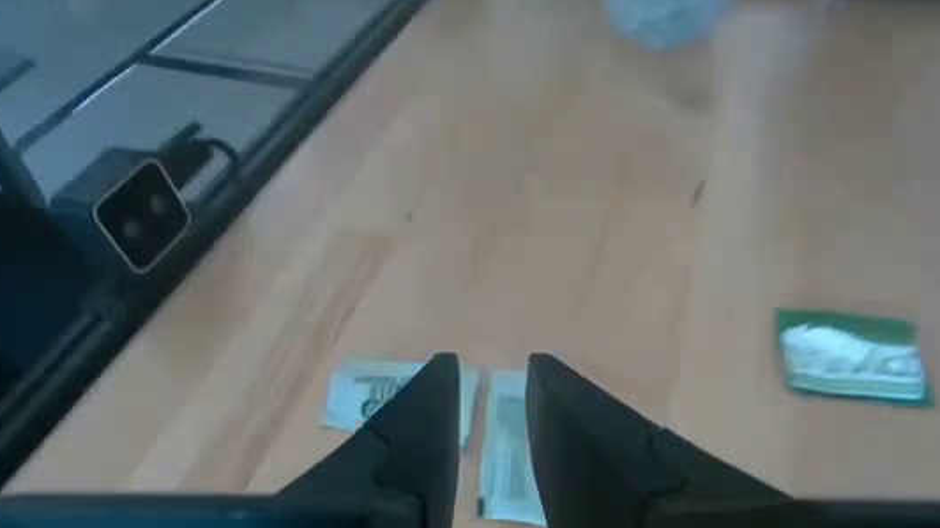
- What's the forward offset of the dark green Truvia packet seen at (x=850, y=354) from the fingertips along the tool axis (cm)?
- 11.3 cm.
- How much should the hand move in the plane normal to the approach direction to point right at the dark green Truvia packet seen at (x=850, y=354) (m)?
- Right 0.156 m, then down 0.047 m.
